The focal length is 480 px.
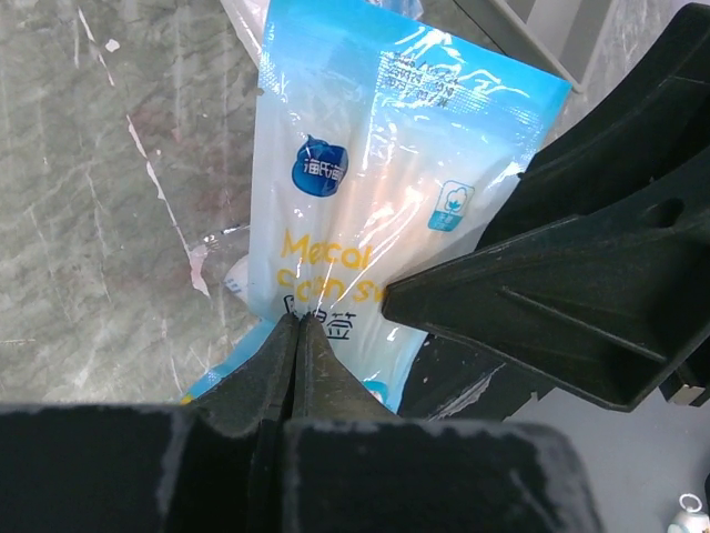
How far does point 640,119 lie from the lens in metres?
0.145

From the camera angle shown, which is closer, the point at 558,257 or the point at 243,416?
the point at 243,416

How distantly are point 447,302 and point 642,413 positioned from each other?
55.4 cm

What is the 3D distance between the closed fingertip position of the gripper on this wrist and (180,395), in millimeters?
179

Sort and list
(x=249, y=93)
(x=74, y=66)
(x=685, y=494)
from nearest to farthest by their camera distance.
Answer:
(x=74, y=66)
(x=249, y=93)
(x=685, y=494)

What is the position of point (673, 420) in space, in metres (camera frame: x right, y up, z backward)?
(0.401, -0.194, -0.625)

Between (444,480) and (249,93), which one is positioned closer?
(444,480)

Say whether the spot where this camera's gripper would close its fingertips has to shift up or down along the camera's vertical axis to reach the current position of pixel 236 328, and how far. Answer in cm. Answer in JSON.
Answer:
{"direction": "down", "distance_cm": 2.1}

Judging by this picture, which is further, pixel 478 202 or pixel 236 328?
pixel 236 328

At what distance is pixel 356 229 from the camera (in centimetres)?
14.5

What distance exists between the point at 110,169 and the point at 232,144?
0.241 ft

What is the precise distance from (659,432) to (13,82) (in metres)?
0.727

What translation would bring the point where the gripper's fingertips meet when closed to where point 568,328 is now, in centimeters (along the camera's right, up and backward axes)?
(8.2, -0.1, -0.3)

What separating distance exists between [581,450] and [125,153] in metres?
0.517

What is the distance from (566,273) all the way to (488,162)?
0.040 meters

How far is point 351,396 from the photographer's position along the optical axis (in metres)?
0.083

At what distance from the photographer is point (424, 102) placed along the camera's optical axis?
0.461 feet

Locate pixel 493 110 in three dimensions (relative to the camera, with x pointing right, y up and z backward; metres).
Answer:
(0.040, 0.046, -0.143)

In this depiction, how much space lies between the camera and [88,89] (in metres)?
0.249

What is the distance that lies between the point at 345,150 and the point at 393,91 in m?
0.022

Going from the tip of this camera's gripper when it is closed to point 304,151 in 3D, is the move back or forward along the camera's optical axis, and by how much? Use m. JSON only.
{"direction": "back", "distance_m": 0.019}

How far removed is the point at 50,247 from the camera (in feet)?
0.803

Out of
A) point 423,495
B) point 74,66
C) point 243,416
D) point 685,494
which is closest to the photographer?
point 423,495

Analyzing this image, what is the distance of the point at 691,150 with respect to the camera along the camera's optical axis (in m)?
0.144

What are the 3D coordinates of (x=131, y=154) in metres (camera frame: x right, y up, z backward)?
(-0.127, 0.063, -0.264)

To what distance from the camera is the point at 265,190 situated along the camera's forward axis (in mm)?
135

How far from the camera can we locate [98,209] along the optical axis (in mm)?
256
